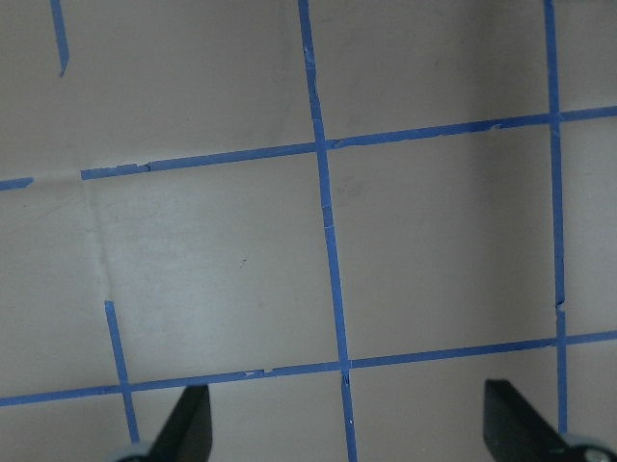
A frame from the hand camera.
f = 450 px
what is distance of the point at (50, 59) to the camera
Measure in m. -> 0.440 meters
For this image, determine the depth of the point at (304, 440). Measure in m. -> 0.502 meters
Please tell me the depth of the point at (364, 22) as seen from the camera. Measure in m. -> 0.434 meters
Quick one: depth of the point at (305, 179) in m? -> 0.457 meters
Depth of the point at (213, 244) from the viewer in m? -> 0.468 meters
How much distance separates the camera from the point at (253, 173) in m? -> 0.457 meters
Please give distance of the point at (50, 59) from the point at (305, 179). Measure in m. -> 0.279 meters
